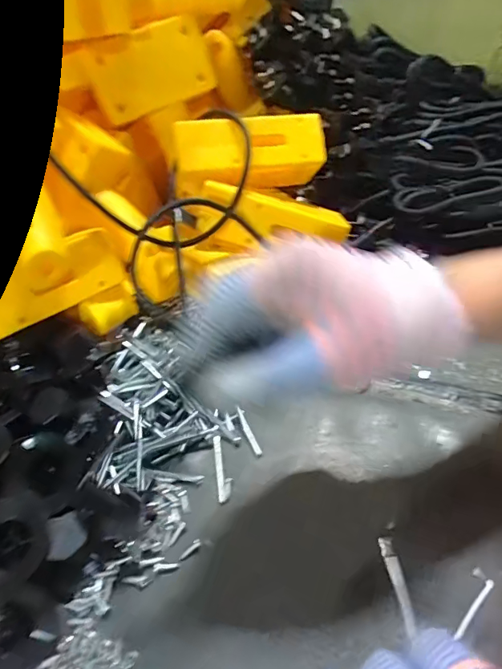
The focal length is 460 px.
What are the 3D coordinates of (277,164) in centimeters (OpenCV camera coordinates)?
(2.2, -14.5, 39.3)

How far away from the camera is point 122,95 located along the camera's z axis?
0.386 metres

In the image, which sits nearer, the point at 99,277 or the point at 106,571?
the point at 106,571

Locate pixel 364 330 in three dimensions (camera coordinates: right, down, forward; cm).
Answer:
(4.7, -0.1, 18.8)

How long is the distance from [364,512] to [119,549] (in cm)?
15.1

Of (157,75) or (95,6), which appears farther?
(157,75)

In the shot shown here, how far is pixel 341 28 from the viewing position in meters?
0.420

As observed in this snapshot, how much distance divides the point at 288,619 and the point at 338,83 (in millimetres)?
437

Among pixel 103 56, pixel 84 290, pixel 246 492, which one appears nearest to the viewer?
pixel 246 492

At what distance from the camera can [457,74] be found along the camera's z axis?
459 mm

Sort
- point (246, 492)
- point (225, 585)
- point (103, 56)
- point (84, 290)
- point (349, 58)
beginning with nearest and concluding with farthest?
point (225, 585) → point (246, 492) → point (84, 290) → point (103, 56) → point (349, 58)

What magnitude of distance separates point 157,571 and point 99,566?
0.112ft

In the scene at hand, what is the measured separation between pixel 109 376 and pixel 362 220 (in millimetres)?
278

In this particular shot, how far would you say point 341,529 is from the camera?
0.277 m

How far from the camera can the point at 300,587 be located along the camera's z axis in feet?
0.847

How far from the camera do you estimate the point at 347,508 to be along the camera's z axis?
0.284 meters

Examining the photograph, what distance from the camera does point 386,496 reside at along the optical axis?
0.287 m

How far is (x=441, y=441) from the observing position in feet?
1.014

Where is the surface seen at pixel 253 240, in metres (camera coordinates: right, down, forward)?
(0.002, -0.080, 0.387)

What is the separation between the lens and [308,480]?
11.76 inches

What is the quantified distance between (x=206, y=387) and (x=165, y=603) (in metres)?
0.145

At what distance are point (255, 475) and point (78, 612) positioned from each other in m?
0.127

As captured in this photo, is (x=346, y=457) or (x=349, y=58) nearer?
(x=346, y=457)
